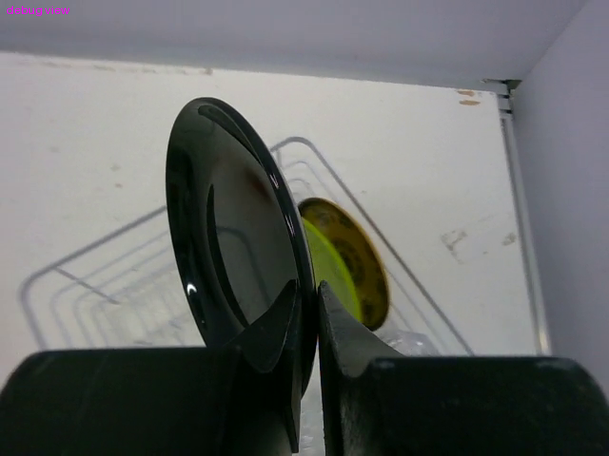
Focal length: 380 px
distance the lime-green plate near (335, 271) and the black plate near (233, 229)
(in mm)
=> I'd say 140 mm.
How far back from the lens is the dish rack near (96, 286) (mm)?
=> Roughly 435 mm from the viewpoint.
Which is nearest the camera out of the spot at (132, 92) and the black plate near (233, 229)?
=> Looks like the black plate near (233, 229).
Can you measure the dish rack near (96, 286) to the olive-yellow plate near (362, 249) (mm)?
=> They're about 315 mm apart.
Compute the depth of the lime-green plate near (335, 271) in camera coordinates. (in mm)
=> It's 311 mm away.
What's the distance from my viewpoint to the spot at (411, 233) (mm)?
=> Approximately 484 mm.
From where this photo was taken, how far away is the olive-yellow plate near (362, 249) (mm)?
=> Depth: 348 mm.
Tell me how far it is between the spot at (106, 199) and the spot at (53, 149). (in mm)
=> approx 110 mm
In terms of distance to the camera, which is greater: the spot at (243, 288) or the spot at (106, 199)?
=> I think the spot at (106, 199).
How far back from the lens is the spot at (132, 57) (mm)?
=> Its depth is about 569 mm.
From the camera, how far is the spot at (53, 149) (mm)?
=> The depth is 497 mm.
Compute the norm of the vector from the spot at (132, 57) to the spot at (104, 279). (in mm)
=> About 353 mm apart.
